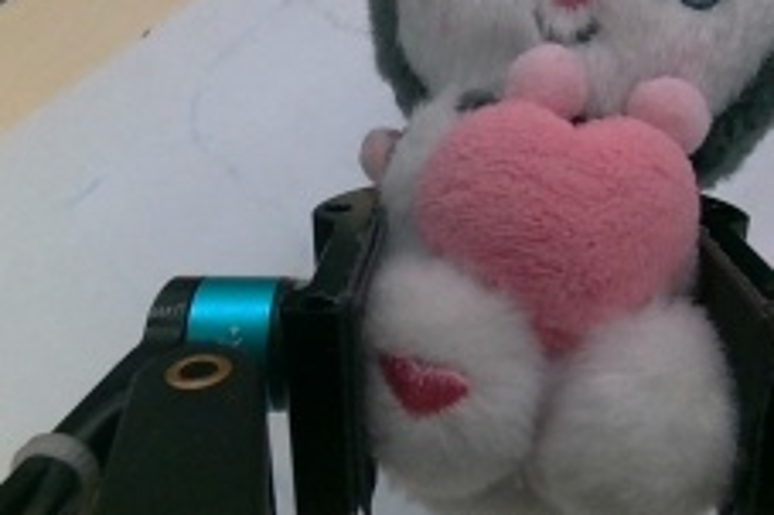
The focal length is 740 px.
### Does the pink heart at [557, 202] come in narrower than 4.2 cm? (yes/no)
Yes

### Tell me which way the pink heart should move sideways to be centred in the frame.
Left

